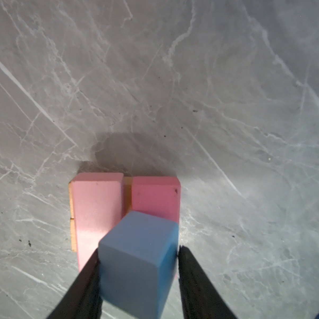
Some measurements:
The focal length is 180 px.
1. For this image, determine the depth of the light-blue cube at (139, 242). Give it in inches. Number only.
3.2
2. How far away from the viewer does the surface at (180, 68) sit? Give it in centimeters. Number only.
11.8
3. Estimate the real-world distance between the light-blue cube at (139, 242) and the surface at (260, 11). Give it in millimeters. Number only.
144
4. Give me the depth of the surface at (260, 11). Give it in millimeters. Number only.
115
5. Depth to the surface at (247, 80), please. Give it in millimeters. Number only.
124
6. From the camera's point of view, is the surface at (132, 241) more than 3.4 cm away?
yes
